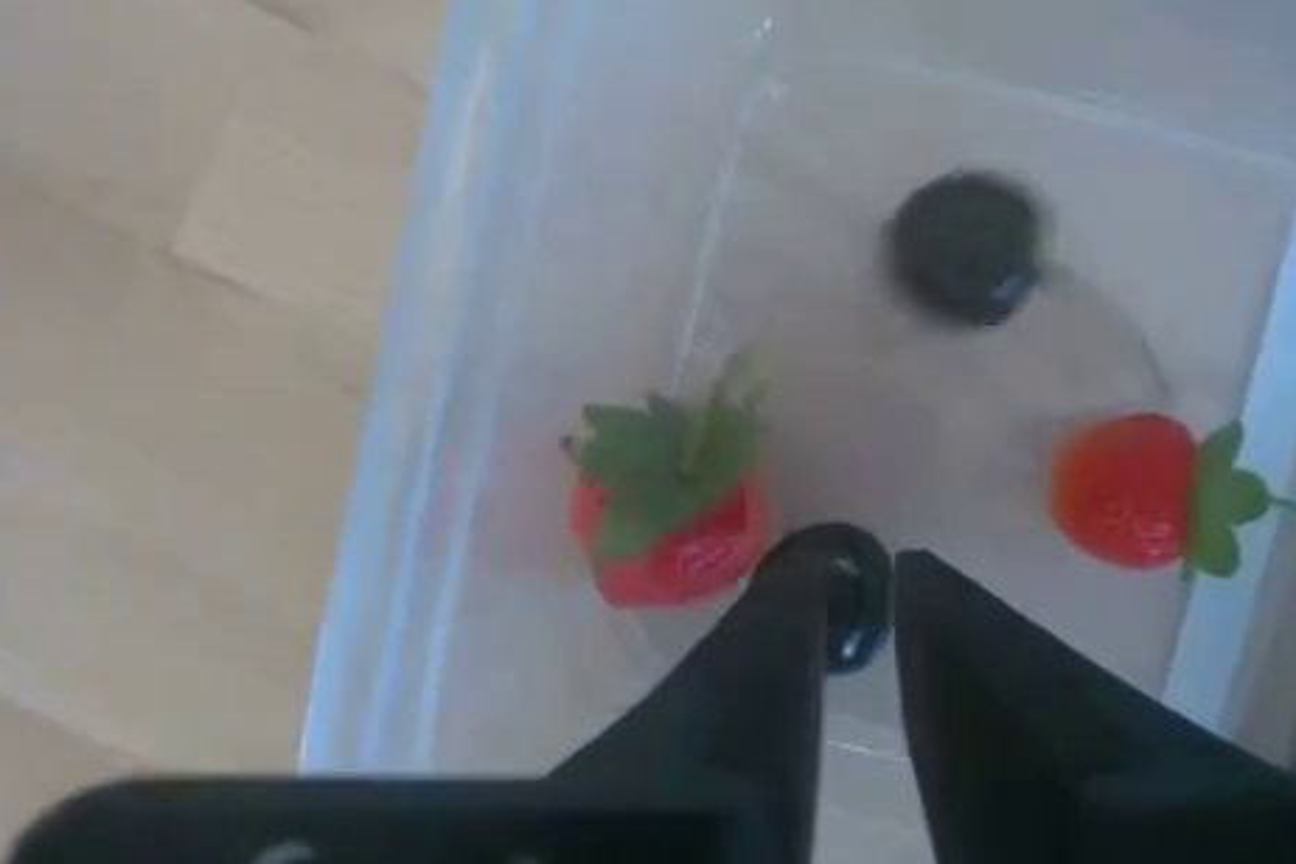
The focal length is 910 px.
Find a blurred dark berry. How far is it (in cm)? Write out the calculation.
Location: (966, 245)
Opposite edges: (885, 249), (1039, 249)
Apparent span = 1039 − 885 = 154 px
True span ≈ 2.7 cm
Depth = focal length × true span / apparent span = 910 × 2.7 / 154 = 16.0 cm
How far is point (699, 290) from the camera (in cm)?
16.7
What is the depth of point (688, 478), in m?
0.154
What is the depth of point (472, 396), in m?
0.169
